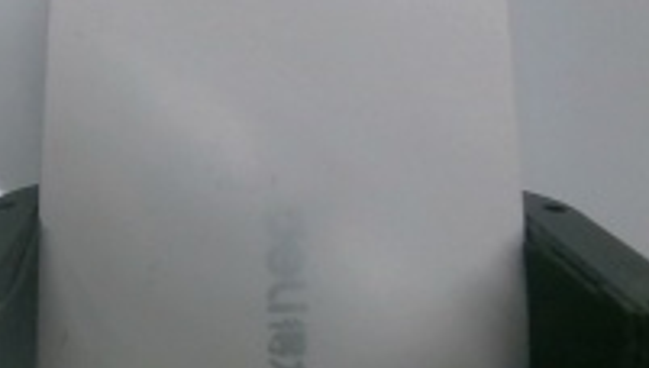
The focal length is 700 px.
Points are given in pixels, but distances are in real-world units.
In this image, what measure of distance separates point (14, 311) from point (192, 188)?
25 mm

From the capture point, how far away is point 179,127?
0.274ft

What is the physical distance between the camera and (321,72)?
8.8 cm

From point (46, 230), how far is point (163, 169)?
16 mm

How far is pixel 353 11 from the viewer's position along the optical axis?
0.298 feet

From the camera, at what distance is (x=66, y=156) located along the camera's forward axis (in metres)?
0.082

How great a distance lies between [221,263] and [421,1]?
1.65 inches

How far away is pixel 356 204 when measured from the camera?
8.6cm

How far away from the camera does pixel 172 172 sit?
0.271ft

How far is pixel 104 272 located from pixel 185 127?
0.020 metres

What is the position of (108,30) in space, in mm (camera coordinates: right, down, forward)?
(-27, -19, 85)

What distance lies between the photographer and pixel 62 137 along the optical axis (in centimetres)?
8.3

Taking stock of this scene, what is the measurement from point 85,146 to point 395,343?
4.4 cm

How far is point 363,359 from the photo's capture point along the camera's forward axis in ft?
0.275

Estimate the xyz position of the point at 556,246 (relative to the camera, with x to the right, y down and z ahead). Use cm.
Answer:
(2.7, 0.7, 8.8)

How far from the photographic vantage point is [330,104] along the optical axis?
0.088m

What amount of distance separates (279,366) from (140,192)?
2.6 cm

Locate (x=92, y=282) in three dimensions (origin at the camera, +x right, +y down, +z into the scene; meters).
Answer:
(-0.028, 0.012, 0.081)
